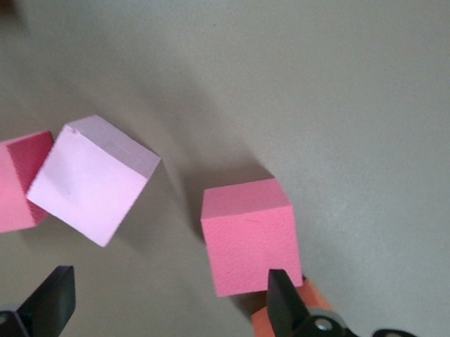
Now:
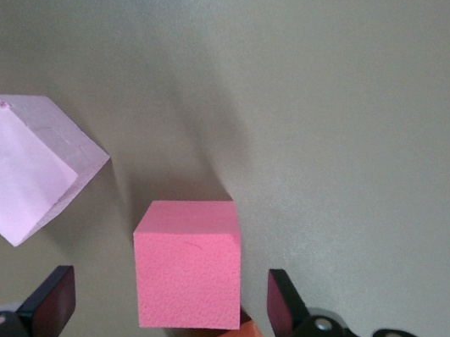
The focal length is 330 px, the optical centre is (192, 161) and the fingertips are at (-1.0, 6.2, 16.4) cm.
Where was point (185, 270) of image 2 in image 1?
[249, 244]
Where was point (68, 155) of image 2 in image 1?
[133, 163]
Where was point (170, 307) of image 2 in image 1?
[241, 276]
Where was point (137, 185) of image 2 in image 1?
[188, 179]
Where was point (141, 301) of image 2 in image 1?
[216, 275]
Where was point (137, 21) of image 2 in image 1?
[166, 34]
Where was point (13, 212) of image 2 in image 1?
[97, 219]
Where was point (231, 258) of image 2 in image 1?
[287, 227]
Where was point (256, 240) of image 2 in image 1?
[300, 208]
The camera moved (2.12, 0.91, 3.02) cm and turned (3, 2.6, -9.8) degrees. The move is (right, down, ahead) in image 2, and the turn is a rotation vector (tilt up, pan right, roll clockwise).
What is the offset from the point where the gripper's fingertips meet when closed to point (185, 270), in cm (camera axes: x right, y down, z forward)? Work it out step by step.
Same point in image 1: (249, 244)
Lens distortion: small
Corrected for the turn = (249, 244) rotated by (-3, -2.6, 9.8) degrees = (218, 269)
Shift in x = 218 - 185 = 33 px
Pixels from centre = 218 - 192 = 26 px
Depth = (focal length · move right - pixels from centre · move ahead) / shift = (330 · 2.12 - 26 · 3.02) / 33 = (699.6 - 78.52) / 33 = 621.08 / 33 = 18.8 cm
Right of the camera = (x - centre x) · depth / focal length = (185 - 192) · 18.8 / 330 = -0.4 cm
Down from the camera = (y - centre y) · depth / focal length = (270 - 161) · 18.8 / 330 = 6.2 cm
Offset = (right, down, depth) - fingertips = (-0.4, 6.2, 18.8) - (-1.0, 6.2, 16.4) = (0.6, 0.0, 2.4) cm
If I closed now, would that point be between the fingertips? no
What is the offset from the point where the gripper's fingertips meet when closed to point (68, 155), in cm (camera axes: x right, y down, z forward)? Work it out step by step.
Same point in image 1: (133, 163)
Lens distortion: small
Corrected for the turn = (133, 163) rotated by (-3, -2.6, 9.8) degrees = (116, 169)
Shift in x = 116 - 68 = 48 px
Pixels from centre = 116 - 192 = -76 px
Depth = (focal length · move right - pixels from centre · move ahead) / shift = (330 · 2.12 - (-76) · 3.02) / 48 = (699.6 - (-229.52)) / 48 = 929.12 / 48 = 19.4 cm
Right of the camera = (x - centre x) · depth / focal length = (68 - 192) · 19.4 / 330 = -7.3 cm
Down from the camera = (y - centre y) · depth / focal length = (155 - 161) · 19.4 / 330 = -0.4 cm
Offset = (right, down, depth) - fingertips = (-7.3, -0.4, 19.4) - (-1.0, 6.2, 16.4) = (-6.3, -6.6, 3.0) cm
If I closed now, would that point be between the fingertips? no
